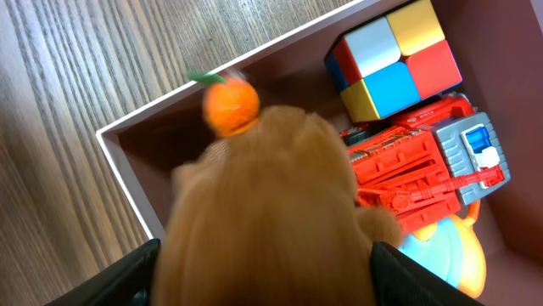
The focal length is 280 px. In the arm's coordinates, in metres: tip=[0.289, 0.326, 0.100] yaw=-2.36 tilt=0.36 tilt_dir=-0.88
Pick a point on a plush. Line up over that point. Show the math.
Plush: at (272, 237)
Where the gripper would land: (268, 253)
Gap right in the image ≈ 0.001 m
Gap up in the image ≈ 0.009 m
Image right, in the arm's axes = (cos(yaw), sin(yaw)) = (cos(-2.36), sin(-2.36)) = (-0.710, -0.704)
Image up, in the arm's axes = (-sin(yaw), cos(yaw)) = (0.704, -0.710)
Move = gap right × image right + gap up × image up = 0.001 × (-0.710, -0.704) + 0.009 × (0.704, -0.710) = (0.006, -0.007) m
Target = tip + move = (0.289, 0.326) + (0.006, -0.007) = (0.295, 0.319) m
Distance to move = √(0.006² + (-0.007)²) = 0.009 m
Lined up to begin with (within 0.02 m)? 0.009 < 0.02, so yes
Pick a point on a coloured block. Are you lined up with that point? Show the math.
Coloured block: at (413, 22)
Where the gripper would land: (268, 253)
Gap right in the image ≈ 0.080 m
Gap up in the image ≈ 0.101 m
Image right, in the arm's axes = (cos(yaw), sin(yaw)) = (cos(-2.36), sin(-2.36)) = (-0.710, -0.704)
Image up, in the arm's axes = (-sin(yaw), cos(yaw)) = (0.704, -0.710)
Move = gap right × image right + gap up × image up = 0.080 × (-0.710, -0.704) + 0.101 × (0.704, -0.710) = (0.014, -0.128) m
Target = tip + move = (0.289, 0.326) + (0.014, -0.128) = (0.303, 0.198) m
Distance to move = √(0.014² + (-0.128)²) = 0.129 m
Lined up (within 0.02 m)? 0.129 ≥ 0.02, so no
